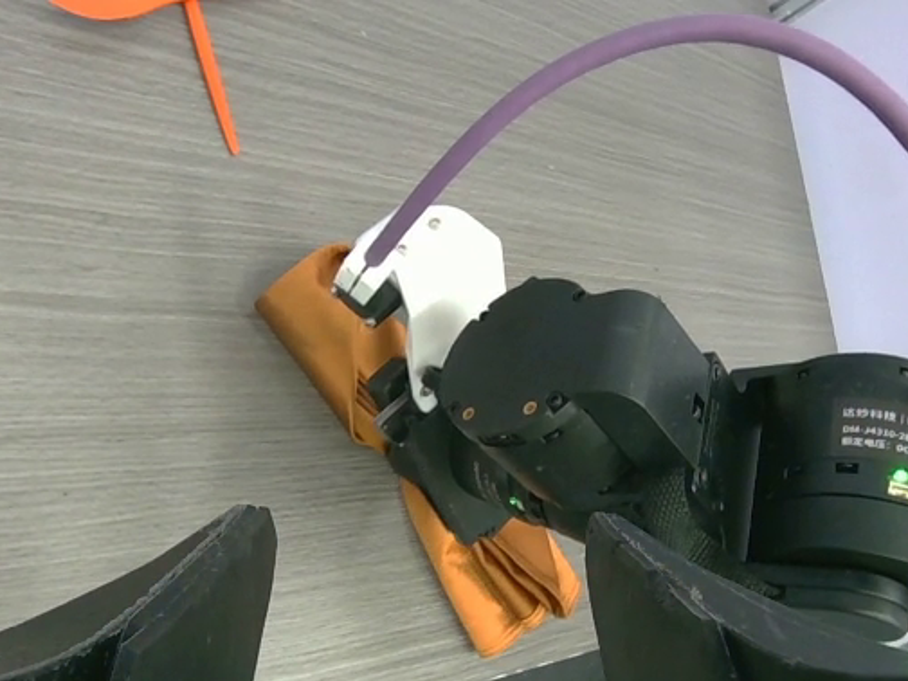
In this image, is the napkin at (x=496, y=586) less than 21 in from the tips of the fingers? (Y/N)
Y

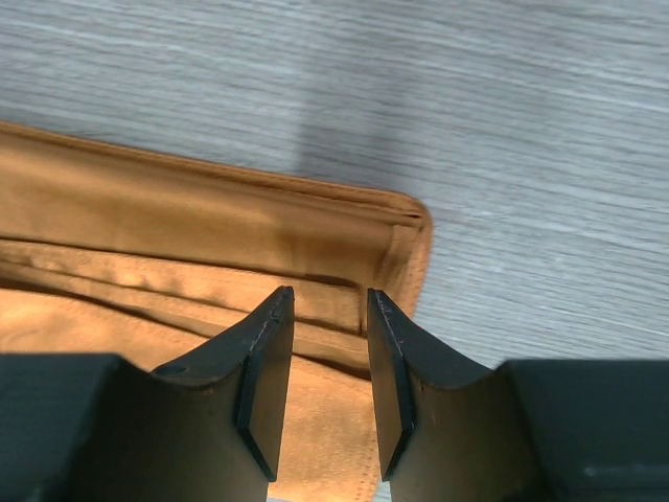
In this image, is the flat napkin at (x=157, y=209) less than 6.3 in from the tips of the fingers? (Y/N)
Y

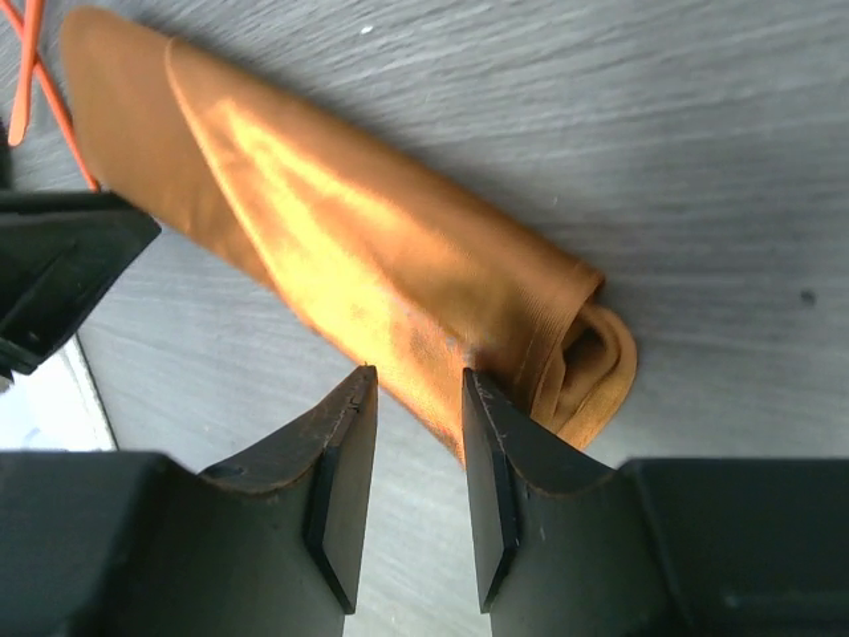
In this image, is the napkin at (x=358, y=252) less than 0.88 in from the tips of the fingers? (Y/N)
N

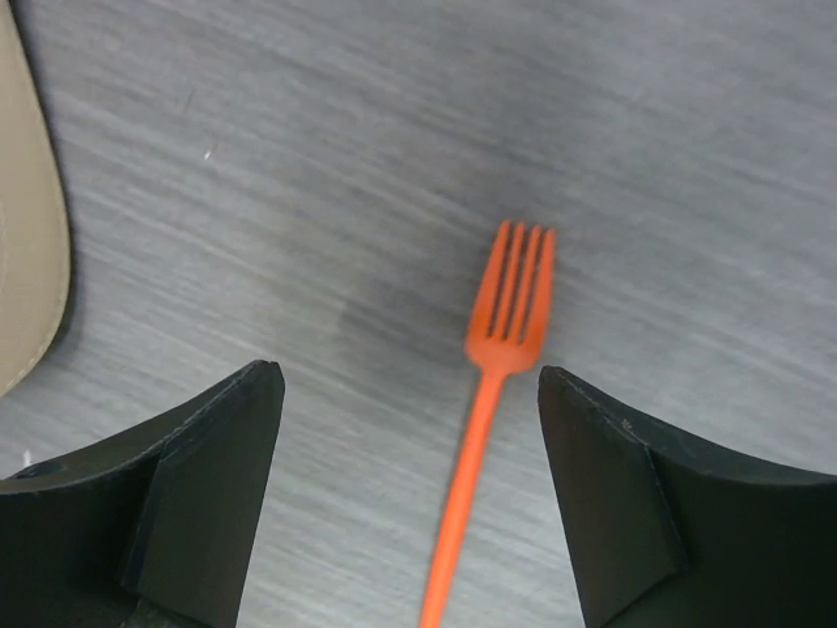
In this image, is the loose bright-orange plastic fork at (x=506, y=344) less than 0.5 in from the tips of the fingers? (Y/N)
N

